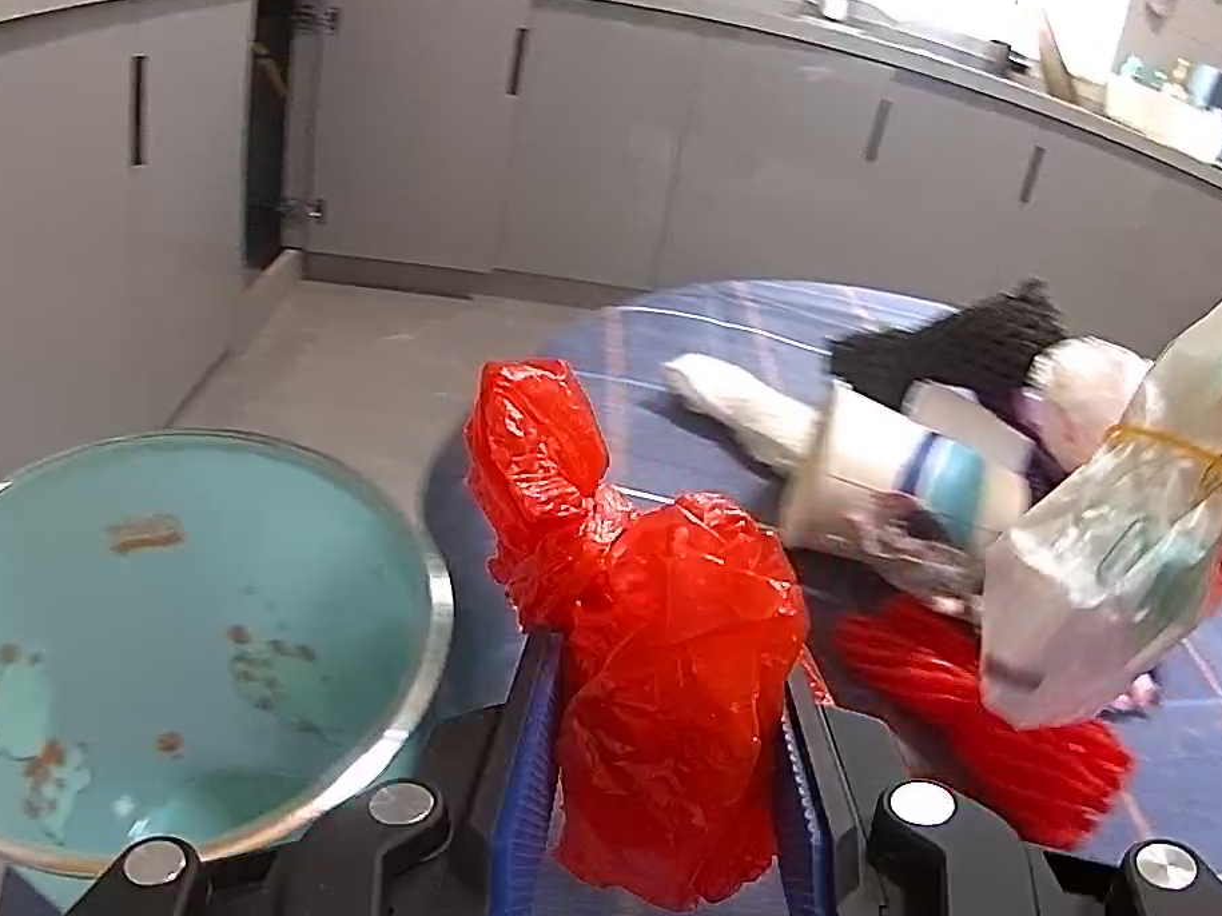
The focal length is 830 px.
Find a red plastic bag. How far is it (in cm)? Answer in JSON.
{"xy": [680, 604], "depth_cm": 10.7}
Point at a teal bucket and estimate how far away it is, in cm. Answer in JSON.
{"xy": [160, 633], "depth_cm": 36.3}
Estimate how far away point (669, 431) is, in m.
0.383
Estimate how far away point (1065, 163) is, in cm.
180.9
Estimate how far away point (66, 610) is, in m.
0.315
